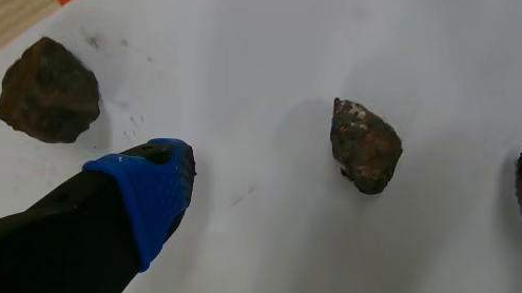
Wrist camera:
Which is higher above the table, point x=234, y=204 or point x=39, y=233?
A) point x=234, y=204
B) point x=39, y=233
B

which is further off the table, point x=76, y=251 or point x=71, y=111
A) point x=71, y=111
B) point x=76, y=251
B

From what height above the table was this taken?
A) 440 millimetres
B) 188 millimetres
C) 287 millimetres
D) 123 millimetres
D

